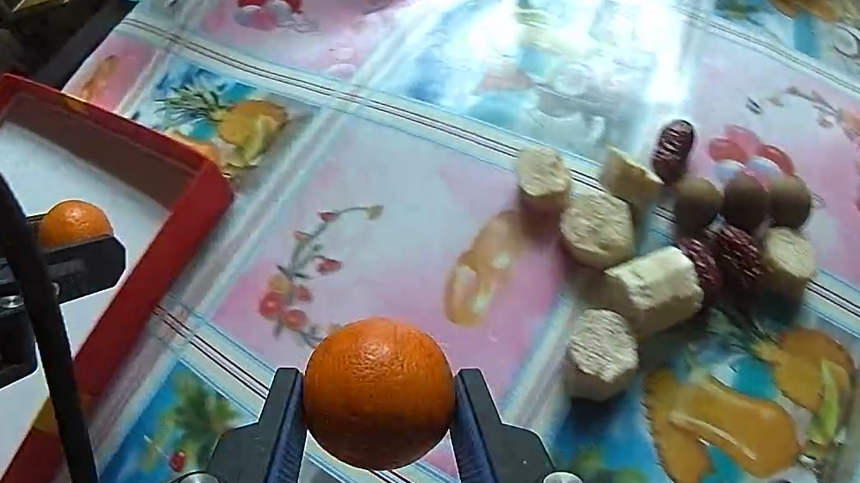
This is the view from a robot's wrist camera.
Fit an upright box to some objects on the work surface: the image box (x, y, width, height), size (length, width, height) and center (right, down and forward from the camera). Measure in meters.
beige cylindrical chunk: [761, 227, 56, 72]; [0.027, 0.026, 0.016]; [0.148, 0.009, 0.185] m
beige cylindrical chunk: [605, 246, 98, 92]; [0.032, 0.026, 0.026]; [0.082, 0.021, 0.184] m
beige cylindrical chunk: [565, 309, 74, 91]; [0.029, 0.024, 0.018]; [0.062, 0.041, 0.180] m
brown round nut: [769, 176, 44, 53]; [0.021, 0.017, 0.021]; [0.155, -0.014, 0.194] m
brown round nut: [711, 224, 52, 74]; [0.026, 0.018, 0.018]; [0.122, 0.008, 0.189] m
brown round nut: [722, 171, 48, 61]; [0.021, 0.019, 0.022]; [0.132, -0.013, 0.196] m
brown round nut: [673, 175, 51, 60]; [0.020, 0.018, 0.020]; [0.109, -0.013, 0.201] m
beige cylindrical chunk: [600, 147, 64, 64]; [0.026, 0.015, 0.025]; [0.080, -0.020, 0.207] m

